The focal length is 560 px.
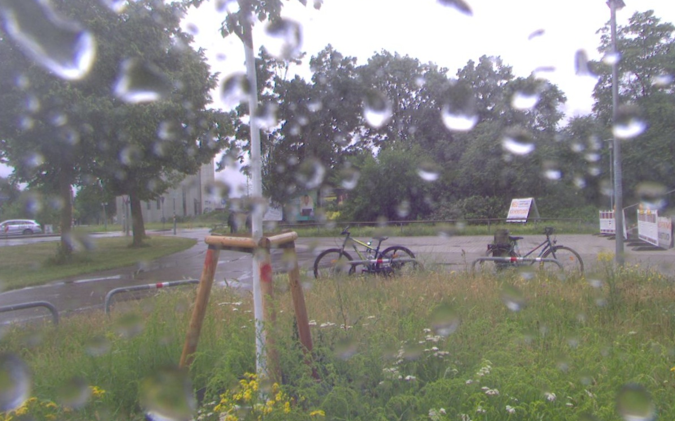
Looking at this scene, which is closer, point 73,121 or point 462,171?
point 73,121

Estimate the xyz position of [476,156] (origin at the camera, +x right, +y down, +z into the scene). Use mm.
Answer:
(10655, -3945, 41559)

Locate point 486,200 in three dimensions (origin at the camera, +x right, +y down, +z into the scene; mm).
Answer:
(10917, -669, 39501)

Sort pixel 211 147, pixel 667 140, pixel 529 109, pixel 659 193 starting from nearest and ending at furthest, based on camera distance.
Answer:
pixel 211 147 < pixel 667 140 < pixel 659 193 < pixel 529 109

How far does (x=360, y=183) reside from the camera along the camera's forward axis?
44.7 m

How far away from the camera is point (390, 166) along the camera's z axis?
41.2m

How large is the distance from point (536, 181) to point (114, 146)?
30217 millimetres

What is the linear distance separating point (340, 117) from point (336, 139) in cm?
445

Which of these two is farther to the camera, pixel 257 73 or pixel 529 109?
pixel 529 109

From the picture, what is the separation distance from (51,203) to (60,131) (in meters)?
54.4

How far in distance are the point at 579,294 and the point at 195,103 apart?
23.9 meters

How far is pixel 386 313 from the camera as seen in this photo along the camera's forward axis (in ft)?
21.6

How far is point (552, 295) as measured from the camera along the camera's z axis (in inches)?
258

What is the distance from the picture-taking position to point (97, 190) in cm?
2910

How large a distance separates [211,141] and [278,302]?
77.9 feet

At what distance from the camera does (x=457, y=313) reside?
20.6 feet

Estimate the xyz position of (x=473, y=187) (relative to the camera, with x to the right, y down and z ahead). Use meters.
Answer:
(10.77, -1.77, 42.98)

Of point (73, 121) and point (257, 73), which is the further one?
point (73, 121)

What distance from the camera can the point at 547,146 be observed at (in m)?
40.5

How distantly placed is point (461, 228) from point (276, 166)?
2208cm

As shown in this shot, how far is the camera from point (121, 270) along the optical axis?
15.3m

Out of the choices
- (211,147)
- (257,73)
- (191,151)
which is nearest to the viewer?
(257,73)

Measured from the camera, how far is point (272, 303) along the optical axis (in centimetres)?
688
